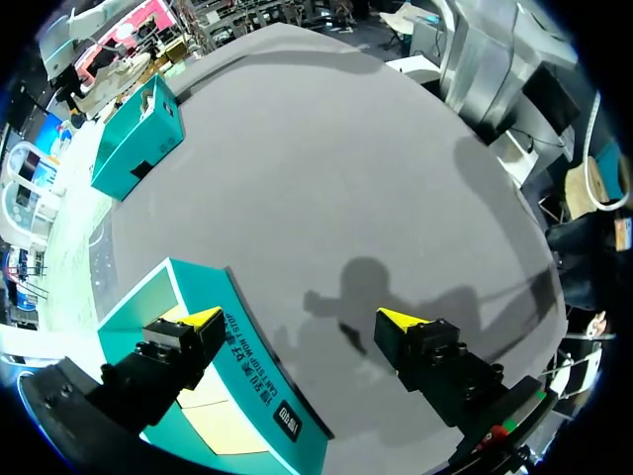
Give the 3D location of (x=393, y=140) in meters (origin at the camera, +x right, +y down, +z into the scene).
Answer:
(0.164, -0.190, 0.356)

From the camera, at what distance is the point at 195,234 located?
37.5 cm

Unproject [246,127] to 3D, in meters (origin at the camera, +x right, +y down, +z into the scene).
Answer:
(-0.145, -0.254, 0.424)

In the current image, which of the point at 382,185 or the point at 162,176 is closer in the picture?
the point at 382,185

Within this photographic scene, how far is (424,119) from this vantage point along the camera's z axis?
357mm

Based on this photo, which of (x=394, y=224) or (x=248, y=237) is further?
(x=248, y=237)

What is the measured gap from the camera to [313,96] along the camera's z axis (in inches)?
16.43

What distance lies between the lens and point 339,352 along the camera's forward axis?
285 millimetres

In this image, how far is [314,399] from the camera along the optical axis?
0.269 meters

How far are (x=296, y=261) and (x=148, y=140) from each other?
1.616 feet

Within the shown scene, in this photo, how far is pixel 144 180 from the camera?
0.453 m

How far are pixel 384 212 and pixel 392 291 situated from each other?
0.419ft

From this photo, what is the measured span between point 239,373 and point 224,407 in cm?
19.4

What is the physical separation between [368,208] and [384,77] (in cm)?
38.9

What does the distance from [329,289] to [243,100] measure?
1.679 feet

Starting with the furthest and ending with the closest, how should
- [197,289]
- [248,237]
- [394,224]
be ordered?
[248,237]
[394,224]
[197,289]

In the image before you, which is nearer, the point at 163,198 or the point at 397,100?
the point at 397,100

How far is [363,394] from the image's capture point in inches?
10.24

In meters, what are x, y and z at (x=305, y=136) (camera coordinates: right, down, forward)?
(-0.009, -0.203, 0.389)

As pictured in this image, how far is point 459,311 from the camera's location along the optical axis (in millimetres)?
266

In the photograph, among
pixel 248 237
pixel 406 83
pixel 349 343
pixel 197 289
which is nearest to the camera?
pixel 197 289

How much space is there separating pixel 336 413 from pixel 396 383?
0.364ft

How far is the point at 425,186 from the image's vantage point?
32.5 cm
